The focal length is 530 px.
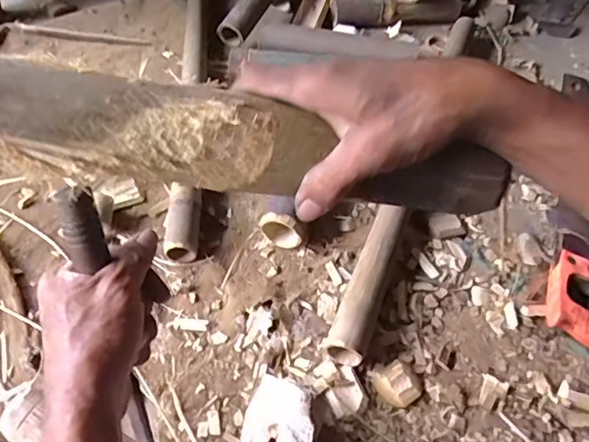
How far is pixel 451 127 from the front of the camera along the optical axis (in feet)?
0.998

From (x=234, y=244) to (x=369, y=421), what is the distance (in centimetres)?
25.6

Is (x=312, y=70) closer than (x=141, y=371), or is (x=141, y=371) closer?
(x=312, y=70)

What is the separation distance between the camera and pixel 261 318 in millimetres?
607

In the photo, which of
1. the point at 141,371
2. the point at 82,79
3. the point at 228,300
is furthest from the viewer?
the point at 228,300

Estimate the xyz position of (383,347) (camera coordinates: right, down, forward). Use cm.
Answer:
(9.9, 14.1, 60.9)

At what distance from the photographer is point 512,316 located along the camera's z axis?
64.0cm

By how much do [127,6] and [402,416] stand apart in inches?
31.12

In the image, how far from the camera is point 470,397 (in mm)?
583

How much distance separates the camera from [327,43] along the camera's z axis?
833 mm

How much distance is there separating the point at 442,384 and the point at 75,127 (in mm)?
464

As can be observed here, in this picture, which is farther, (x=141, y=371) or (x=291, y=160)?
(x=141, y=371)

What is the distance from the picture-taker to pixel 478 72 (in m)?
0.300

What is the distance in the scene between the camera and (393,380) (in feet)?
1.895

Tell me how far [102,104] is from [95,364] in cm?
15.3

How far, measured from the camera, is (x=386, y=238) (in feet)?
1.995

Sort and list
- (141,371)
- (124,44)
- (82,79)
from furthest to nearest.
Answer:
(124,44), (141,371), (82,79)

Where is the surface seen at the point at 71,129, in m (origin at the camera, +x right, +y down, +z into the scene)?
(-0.128, -0.053, 0.299)

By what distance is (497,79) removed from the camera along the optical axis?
0.296 metres

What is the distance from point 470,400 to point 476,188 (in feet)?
1.017

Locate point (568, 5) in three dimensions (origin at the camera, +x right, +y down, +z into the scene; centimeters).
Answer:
(52.1, -41.2, 103.7)

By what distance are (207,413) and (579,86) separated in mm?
765

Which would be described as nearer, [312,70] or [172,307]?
[312,70]
